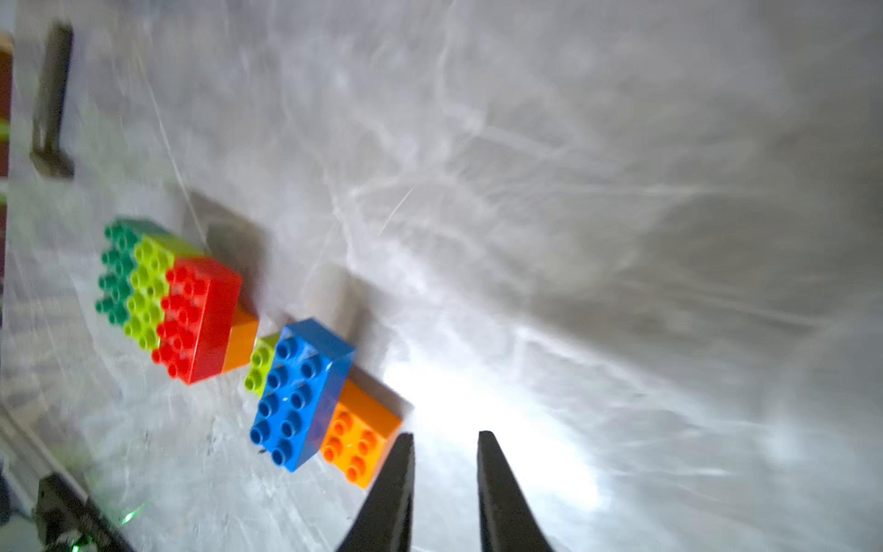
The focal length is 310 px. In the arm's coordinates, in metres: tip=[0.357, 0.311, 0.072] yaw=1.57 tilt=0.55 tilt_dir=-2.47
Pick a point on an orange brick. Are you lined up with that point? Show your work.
Orange brick: at (363, 426)
Going straight down, the gripper lands at: (487, 378)
Gap right in the image ≈ -0.061 m
Gap up in the image ≈ -0.026 m
Image right, in the arm's axes = (cos(yaw), sin(yaw)) = (cos(1.57), sin(1.57)) = (0.001, 1.000)
Image up, in the arm's axes = (-sin(yaw), cos(yaw)) = (-1.000, 0.001)
Move = gap right * image right + gap up * image up = -0.061 * (0.001, 1.000) + (-0.026) * (-1.000, 0.001) = (0.026, -0.061) m
New position = tip + move = (0.357, 0.311) + (0.026, -0.061) = (0.383, 0.250) m
Distance to move = sqrt(0.026^2 + (-0.061)^2) = 0.066 m
Lined up (within 0.02 m)? 0.066 >= 0.02, so no
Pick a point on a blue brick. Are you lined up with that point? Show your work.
Blue brick: at (308, 374)
Going straight down, the gripper lands at: (487, 378)
Gap right in the image ≈ -0.077 m
Gap up in the image ≈ 0.005 m
Image right, in the arm's axes = (cos(yaw), sin(yaw)) = (cos(1.57), sin(1.57)) = (0.001, 1.000)
Image up, in the arm's axes = (-sin(yaw), cos(yaw)) = (-1.000, 0.001)
Move = gap right * image right + gap up * image up = -0.077 * (0.001, 1.000) + 0.005 * (-1.000, 0.001) = (-0.005, -0.077) m
New position = tip + move = (0.357, 0.311) + (-0.005, -0.077) = (0.352, 0.234) m
Distance to move = sqrt((-0.005)^2 + (-0.077)^2) = 0.077 m
Lined up (within 0.02 m)? 0.077 >= 0.02, so no
